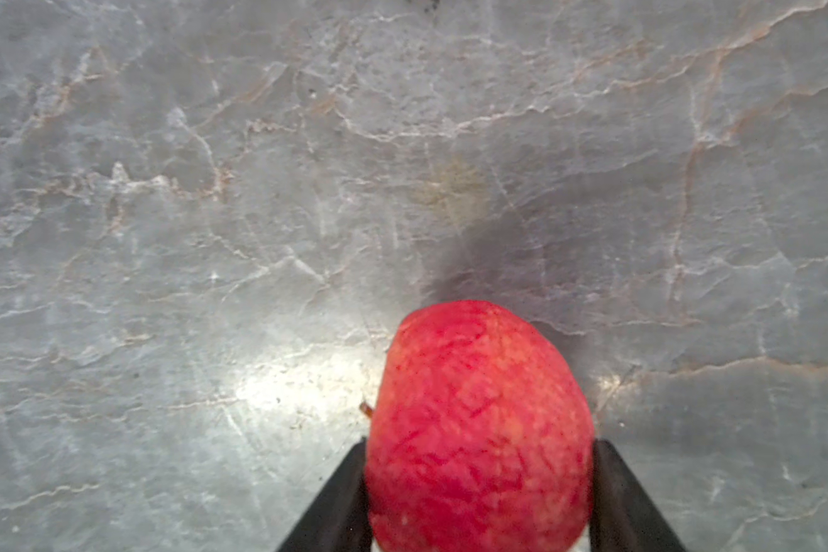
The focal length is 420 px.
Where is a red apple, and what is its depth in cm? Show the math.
Location: (482, 423)
Opposite edges: (367, 449), (591, 460)
Size in the image = √((591 − 367)² + (460 − 449)²) = 224 px
Actual size ≈ 4.4 cm
Distance = focal length × actual size ÷ size in the image = 420 × 4.4 ÷ 224 = 8.3 cm
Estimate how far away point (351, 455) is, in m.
0.085
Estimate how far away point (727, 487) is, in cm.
12.7
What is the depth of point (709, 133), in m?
0.119
